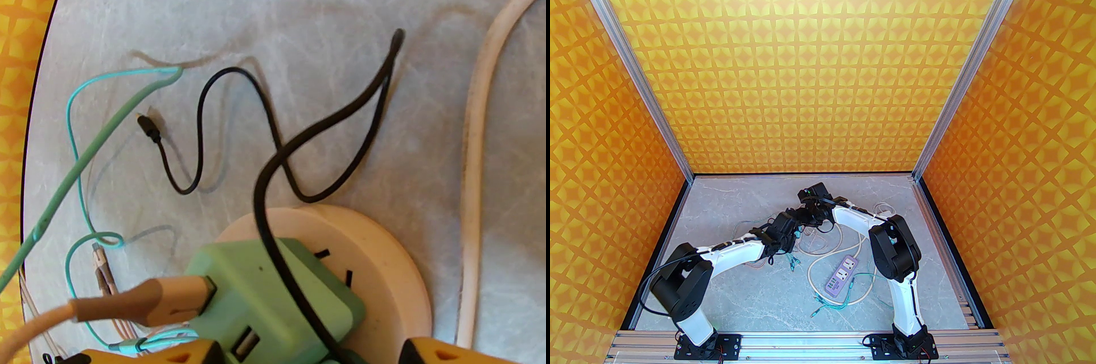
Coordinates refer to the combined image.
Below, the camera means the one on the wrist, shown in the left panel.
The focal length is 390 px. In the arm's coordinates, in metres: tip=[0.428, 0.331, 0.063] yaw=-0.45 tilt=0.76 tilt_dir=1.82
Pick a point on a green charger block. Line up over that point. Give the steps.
Green charger block: pixel (271, 298)
Going straight down, the gripper lands at: (327, 335)
Offset right in the image ≈ -0.016 m
Offset up in the image ≈ 0.010 m
Image right, in the arm's axes = (cos(yaw), sin(yaw)) = (cos(-0.45), sin(-0.45)) = (0.900, -0.435)
Image up, in the arm's axes = (-sin(yaw), cos(yaw)) = (0.435, 0.900)
Move = offset right · image right + offset up · image up = -0.016 · (0.900, -0.435) + 0.010 · (0.435, 0.900) = (-0.010, 0.016) m
Target = tip + move = (0.428, 0.331) + (-0.010, 0.016) = (0.418, 0.347) m
Length of the move = √((-0.010)² + 0.016²) = 0.019 m
Lined up to begin with (within 0.02 m)? 0.019 < 0.02, so yes
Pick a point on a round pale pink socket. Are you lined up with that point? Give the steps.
Round pale pink socket: pixel (390, 276)
Going straight down, the gripper lands at: (327, 335)
Offset right in the image ≈ 0.008 m
Offset up in the image ≈ 0.012 m
Image right, in the arm's axes = (cos(yaw), sin(yaw)) = (cos(-0.45), sin(-0.45)) = (0.900, -0.435)
Image up, in the arm's axes = (-sin(yaw), cos(yaw)) = (0.435, 0.900)
Move = offset right · image right + offset up · image up = 0.008 · (0.900, -0.435) + 0.012 · (0.435, 0.900) = (0.012, 0.007) m
Target = tip + move = (0.428, 0.331) + (0.012, 0.007) = (0.440, 0.338) m
Length of the move = √(0.012² + 0.007²) = 0.014 m
Lined up (within 0.02 m)? 0.014 < 0.02, so yes
